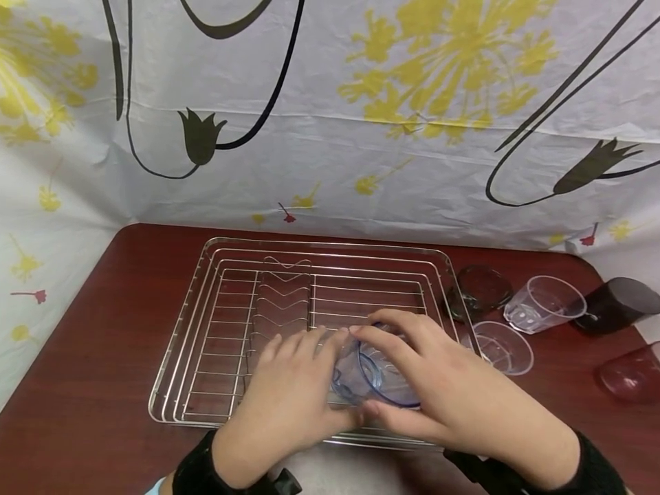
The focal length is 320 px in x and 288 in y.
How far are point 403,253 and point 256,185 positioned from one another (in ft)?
0.943

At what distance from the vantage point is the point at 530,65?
423 millimetres

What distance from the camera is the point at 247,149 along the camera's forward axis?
1.658ft

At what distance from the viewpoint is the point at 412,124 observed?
18.84 inches

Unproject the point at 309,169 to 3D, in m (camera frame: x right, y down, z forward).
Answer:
(-0.036, -0.143, 0.536)

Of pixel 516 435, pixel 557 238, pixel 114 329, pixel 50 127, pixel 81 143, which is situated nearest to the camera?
pixel 516 435

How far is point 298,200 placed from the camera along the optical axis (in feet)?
1.959

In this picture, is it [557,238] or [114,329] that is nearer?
[114,329]

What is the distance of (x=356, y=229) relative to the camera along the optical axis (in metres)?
0.683

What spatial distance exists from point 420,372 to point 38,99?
1.875 ft

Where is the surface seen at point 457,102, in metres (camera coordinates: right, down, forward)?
(0.170, -0.216, 0.459)

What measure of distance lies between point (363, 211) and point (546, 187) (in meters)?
0.291

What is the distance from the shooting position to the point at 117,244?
2.178 ft

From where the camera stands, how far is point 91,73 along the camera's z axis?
1.326 ft

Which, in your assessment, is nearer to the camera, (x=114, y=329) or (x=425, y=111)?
(x=425, y=111)

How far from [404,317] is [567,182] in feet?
1.448

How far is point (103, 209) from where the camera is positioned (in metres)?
0.578

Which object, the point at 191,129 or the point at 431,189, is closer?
the point at 191,129

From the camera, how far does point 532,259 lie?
0.702 meters

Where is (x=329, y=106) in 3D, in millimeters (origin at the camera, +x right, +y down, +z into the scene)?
(-1, -219, 453)

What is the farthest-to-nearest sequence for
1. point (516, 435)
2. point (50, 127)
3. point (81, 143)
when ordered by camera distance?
point (81, 143), point (50, 127), point (516, 435)

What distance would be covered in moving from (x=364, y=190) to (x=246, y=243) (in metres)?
0.241

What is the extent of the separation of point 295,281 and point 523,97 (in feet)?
1.458
